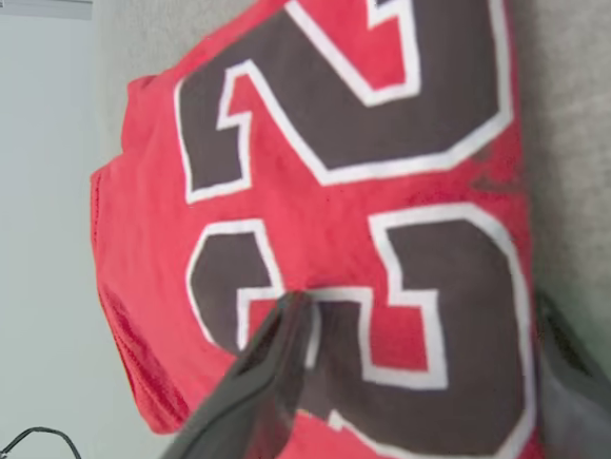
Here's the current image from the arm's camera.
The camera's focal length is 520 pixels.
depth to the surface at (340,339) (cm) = 9.9
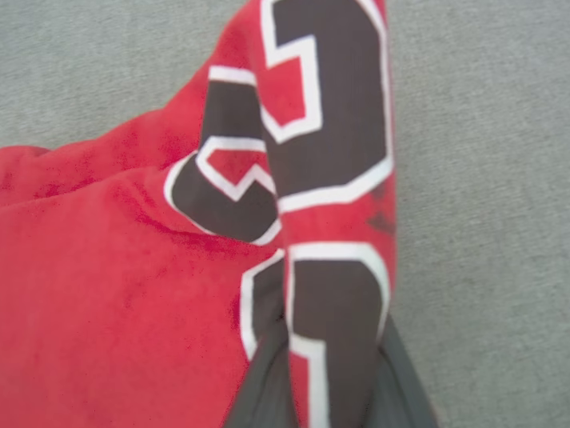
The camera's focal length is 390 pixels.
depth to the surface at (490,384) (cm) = 14.7
